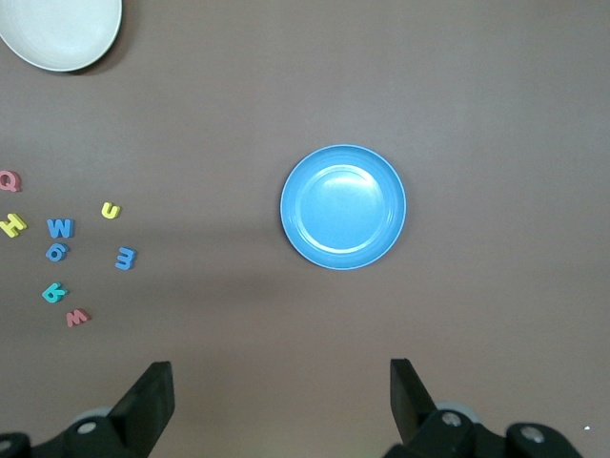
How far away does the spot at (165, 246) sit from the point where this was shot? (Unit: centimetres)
61.6 cm
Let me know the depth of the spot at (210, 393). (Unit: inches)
25.6 in
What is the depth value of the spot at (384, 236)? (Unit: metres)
0.596 m
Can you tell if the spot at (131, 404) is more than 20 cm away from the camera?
No
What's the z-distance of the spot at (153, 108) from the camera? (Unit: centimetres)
58.4 cm
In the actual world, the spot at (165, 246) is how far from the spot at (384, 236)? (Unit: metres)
0.363 m
